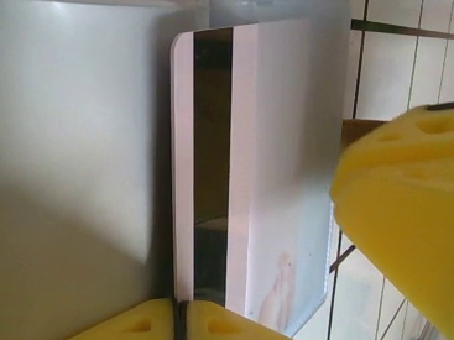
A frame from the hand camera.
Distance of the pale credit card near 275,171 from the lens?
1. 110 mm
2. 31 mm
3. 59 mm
1. 110 mm
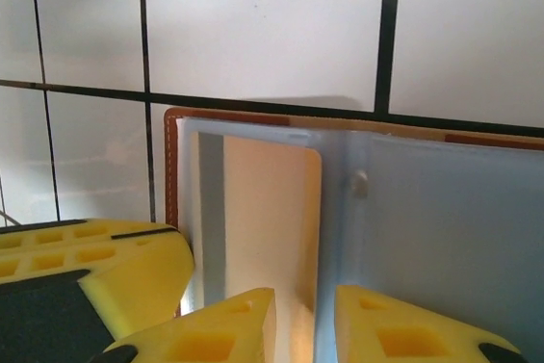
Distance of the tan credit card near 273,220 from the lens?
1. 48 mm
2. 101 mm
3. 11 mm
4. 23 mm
2. 101 mm
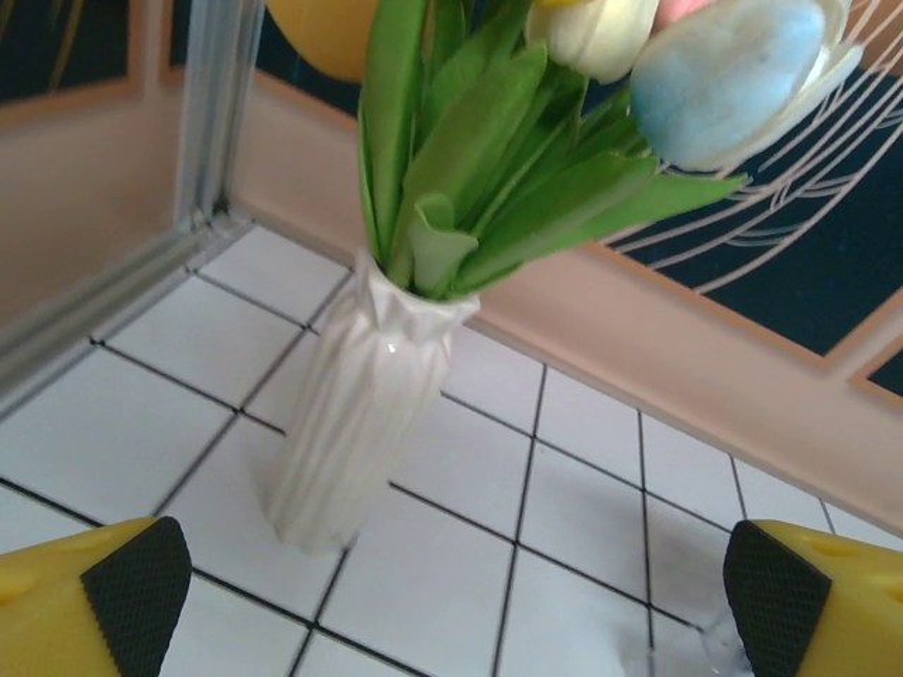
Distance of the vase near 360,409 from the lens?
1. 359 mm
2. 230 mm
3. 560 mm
2. 230 mm
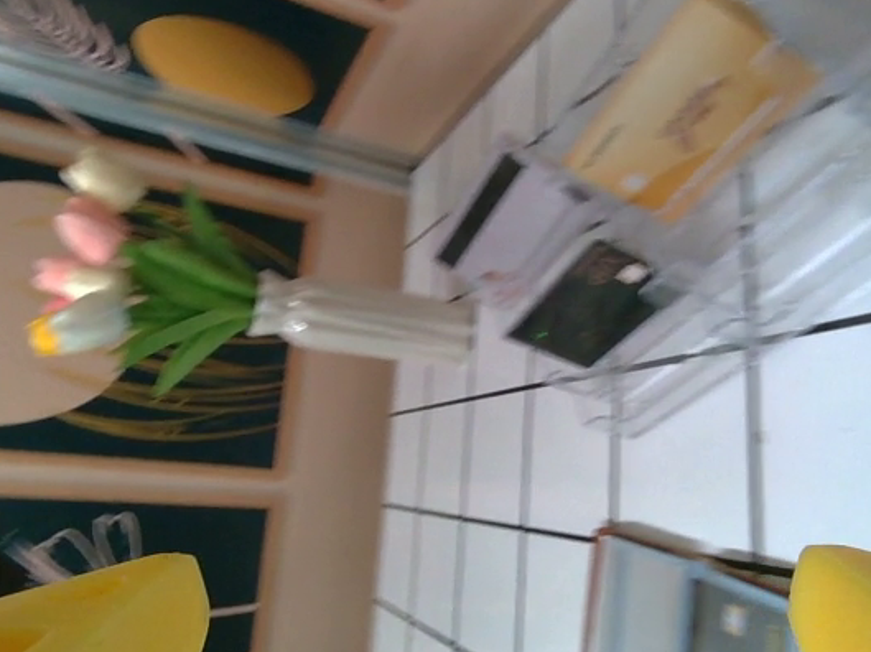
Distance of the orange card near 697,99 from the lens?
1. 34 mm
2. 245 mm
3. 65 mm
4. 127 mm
2. 245 mm
